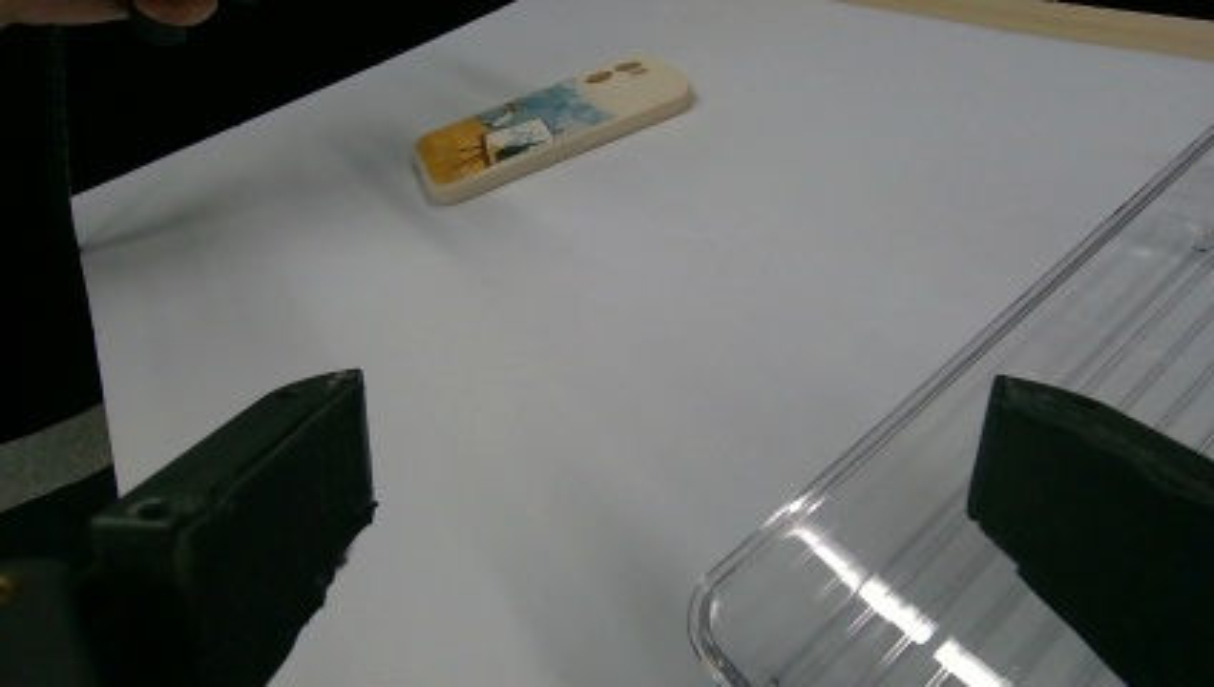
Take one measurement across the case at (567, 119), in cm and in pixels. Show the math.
Real size ≈ 16.9 cm
Endpoints: (420, 176), (682, 75)
Size in pixels = √((682 − 420)² + (176 − 75)²) = 281 px
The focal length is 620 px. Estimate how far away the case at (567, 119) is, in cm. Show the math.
Depth = focal length × real size ÷ size in pixels = 620 × 16.9 ÷ 281 = 37.3 cm
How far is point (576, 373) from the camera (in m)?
0.25
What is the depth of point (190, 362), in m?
0.31
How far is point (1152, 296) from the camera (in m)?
0.21
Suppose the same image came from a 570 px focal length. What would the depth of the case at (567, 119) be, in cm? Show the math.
Depth = focal length × real size ÷ size in pixels = 570 × 16.9 ÷ 281 = 34.3 cm
